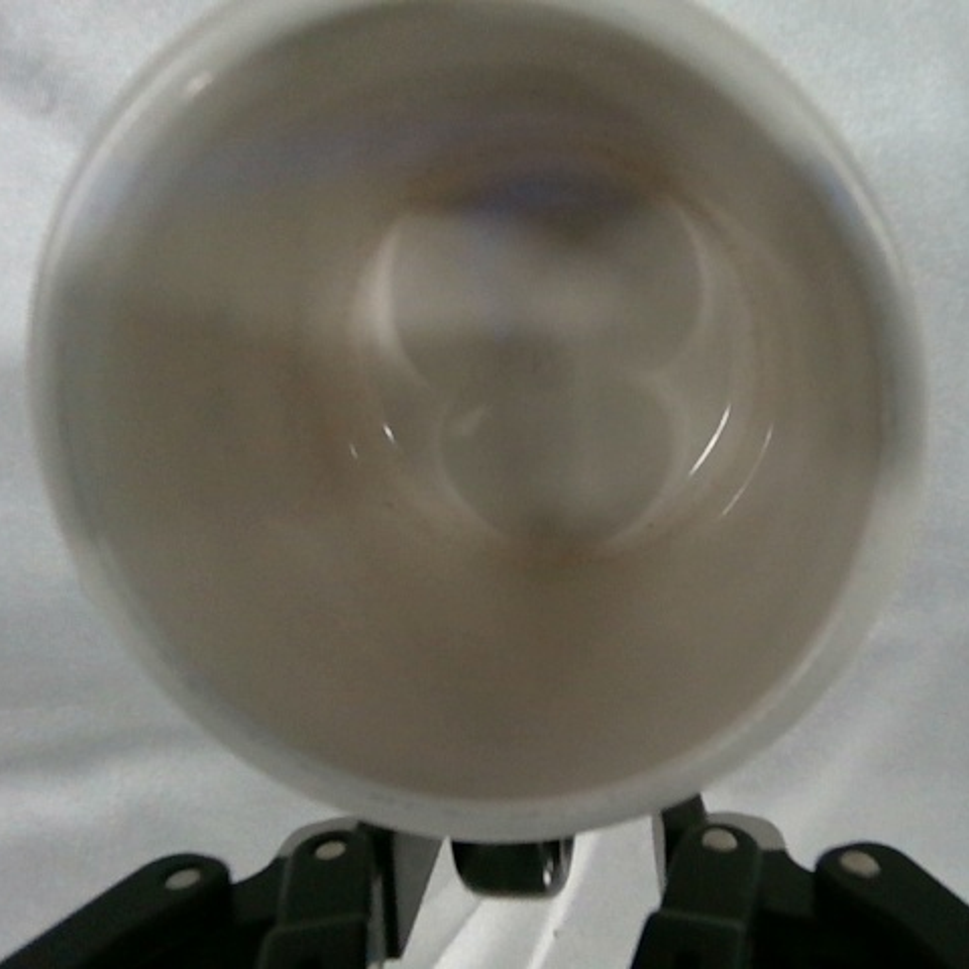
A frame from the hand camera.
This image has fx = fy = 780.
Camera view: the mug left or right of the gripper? left
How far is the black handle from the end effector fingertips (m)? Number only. 0.035
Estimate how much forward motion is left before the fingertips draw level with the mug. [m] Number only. 0.006
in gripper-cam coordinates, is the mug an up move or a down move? up
